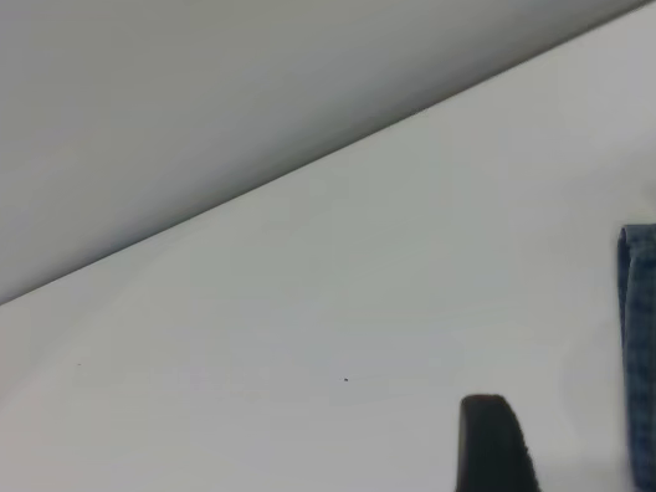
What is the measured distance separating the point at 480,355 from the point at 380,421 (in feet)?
0.247

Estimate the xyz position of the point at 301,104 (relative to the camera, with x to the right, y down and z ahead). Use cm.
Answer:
(-1.9, -10.2, 55.6)

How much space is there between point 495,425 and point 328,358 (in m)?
0.394

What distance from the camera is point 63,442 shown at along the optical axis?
0.555 m

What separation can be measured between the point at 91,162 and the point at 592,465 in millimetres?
383

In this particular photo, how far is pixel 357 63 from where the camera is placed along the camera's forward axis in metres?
0.534

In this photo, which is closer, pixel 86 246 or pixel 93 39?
pixel 93 39

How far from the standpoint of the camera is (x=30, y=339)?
0.603m

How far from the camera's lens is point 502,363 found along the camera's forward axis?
0.451 metres

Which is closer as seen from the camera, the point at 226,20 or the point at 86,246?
the point at 226,20

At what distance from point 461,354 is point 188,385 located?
0.647 ft

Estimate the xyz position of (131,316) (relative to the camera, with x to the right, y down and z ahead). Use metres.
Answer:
(-0.148, 0.053, 0.580)

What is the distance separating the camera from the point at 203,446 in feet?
1.686

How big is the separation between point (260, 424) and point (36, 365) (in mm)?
198

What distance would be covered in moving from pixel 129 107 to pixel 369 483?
286 mm

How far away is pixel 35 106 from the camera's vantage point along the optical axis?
1.583 ft

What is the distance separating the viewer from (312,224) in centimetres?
54.4

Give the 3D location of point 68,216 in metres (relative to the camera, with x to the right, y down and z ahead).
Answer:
(-0.197, -0.022, 0.594)

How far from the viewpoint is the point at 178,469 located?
1.687 ft

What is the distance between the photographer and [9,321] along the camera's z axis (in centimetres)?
61.7
